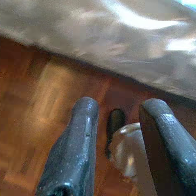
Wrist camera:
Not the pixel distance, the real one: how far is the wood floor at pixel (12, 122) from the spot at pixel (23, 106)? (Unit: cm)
~8.9 centimeters
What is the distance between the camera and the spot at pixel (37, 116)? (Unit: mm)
It's about 712 millimeters away.
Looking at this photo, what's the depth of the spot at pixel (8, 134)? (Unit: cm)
It's roughly 73.0 centimeters from the lens.
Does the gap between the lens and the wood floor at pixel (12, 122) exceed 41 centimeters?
Yep
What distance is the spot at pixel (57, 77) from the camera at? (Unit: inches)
Somewhere near 27.4 inches.
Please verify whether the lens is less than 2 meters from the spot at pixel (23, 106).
Yep
